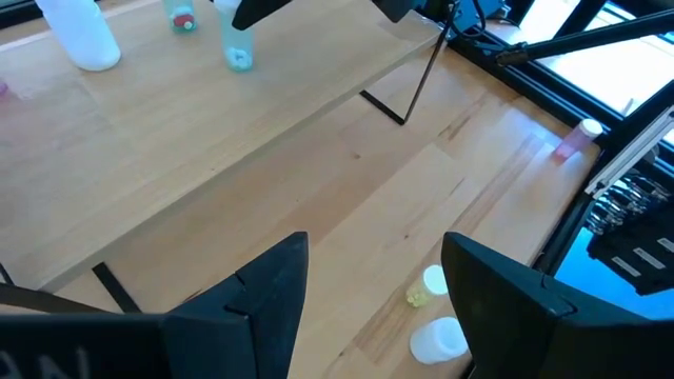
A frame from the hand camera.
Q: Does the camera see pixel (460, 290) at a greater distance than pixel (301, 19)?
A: No
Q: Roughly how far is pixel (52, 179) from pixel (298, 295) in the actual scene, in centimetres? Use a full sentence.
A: The distance separating pixel (52, 179) and pixel (298, 295) is roughly 20.8 cm.
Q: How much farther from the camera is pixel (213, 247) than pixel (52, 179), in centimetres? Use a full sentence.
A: The distance from the camera to pixel (213, 247) exceeds that to pixel (52, 179) by 14.1 cm.
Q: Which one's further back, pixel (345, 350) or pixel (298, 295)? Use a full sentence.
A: Between pixel (345, 350) and pixel (298, 295), the one lying at greater depth is pixel (345, 350).
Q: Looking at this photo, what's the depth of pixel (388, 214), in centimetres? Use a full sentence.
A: Pixel (388, 214) is at a depth of 40.3 cm.
